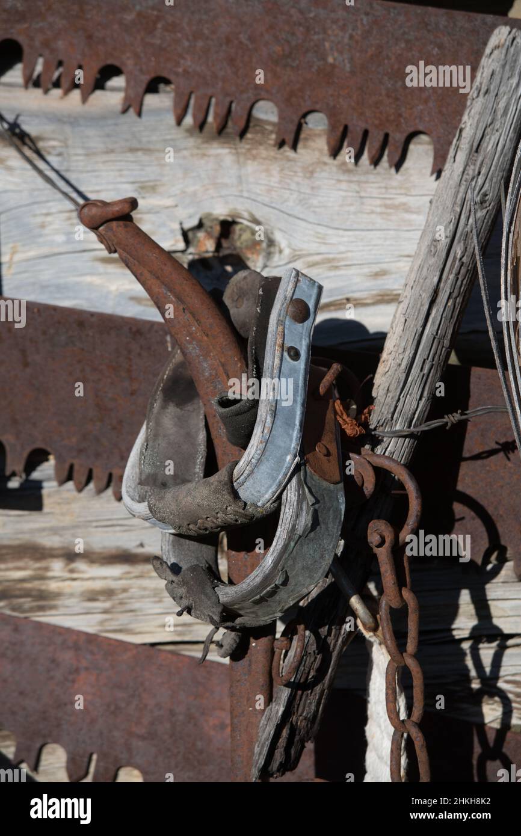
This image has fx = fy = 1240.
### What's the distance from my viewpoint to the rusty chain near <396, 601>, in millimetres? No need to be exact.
~886 mm

